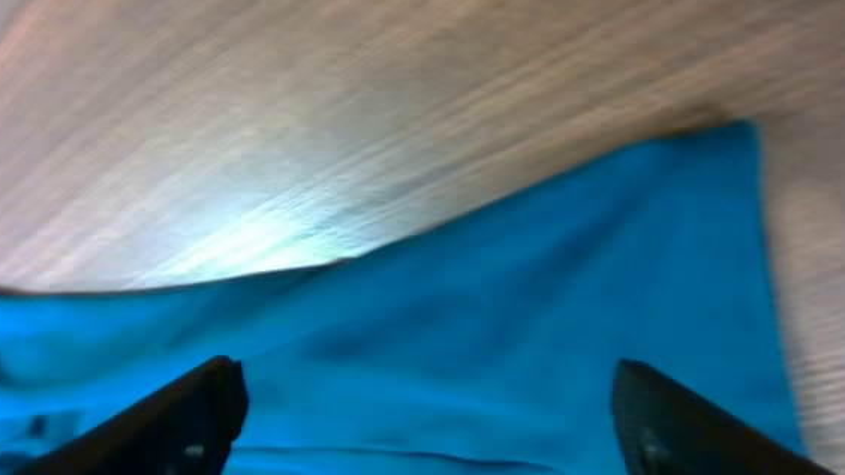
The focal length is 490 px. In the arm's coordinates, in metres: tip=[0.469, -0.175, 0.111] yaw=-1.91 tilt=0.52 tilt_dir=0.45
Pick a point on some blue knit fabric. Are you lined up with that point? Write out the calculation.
Blue knit fabric: at (430, 349)
Where the gripper would land: (534, 269)
Gap right in the picture ≈ -0.047 m
Gap up in the picture ≈ -0.042 m
Picture right, in the arm's axes = (cos(yaw), sin(yaw)) = (cos(-1.91), sin(-1.91)) = (-0.333, -0.943)
Picture up, in the arm's axes = (-sin(yaw), cos(yaw)) = (0.943, -0.333)
Move = gap right * picture right + gap up * picture up = -0.047 * (-0.333, -0.943) + (-0.042) * (0.943, -0.333) = (-0.024, 0.058) m
Goal = tip + move = (0.469, -0.175) + (-0.024, 0.058) = (0.445, -0.117) m
Distance to move = sqrt((-0.024)^2 + 0.058^2) = 0.063 m
Lined up (within 0.02 m)? 0.063 >= 0.02, so no
